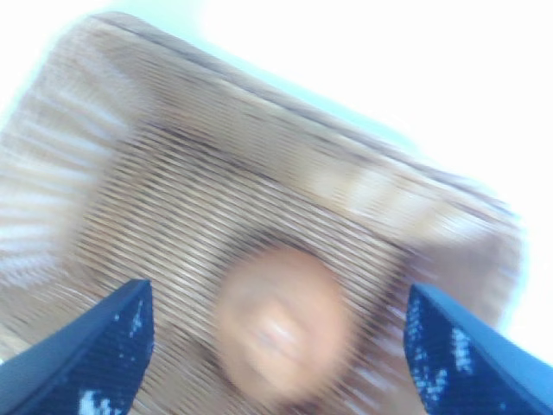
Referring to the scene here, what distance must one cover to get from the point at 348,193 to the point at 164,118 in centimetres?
11.6

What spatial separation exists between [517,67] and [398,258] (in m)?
0.12

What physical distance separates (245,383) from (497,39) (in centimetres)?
23.1

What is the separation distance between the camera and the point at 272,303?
24.1cm

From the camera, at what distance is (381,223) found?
237mm

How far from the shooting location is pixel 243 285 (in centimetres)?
24.4

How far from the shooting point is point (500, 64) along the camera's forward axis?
9.39 inches

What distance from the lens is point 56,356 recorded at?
0.260 ft

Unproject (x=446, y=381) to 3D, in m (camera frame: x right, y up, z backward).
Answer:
(0.036, -0.040, -0.098)

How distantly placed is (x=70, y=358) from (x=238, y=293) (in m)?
0.17

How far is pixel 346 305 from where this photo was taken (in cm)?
24.2

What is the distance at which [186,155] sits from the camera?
0.856ft

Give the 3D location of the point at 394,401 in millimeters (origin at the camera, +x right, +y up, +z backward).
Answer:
(60, -107, -233)

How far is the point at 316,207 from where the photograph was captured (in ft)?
0.82

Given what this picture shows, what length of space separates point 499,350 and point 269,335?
17.0cm

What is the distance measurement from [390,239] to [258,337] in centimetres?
8.9

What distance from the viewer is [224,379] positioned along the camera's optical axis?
0.25m

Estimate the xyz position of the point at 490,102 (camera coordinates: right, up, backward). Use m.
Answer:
(0.112, 0.051, -0.237)
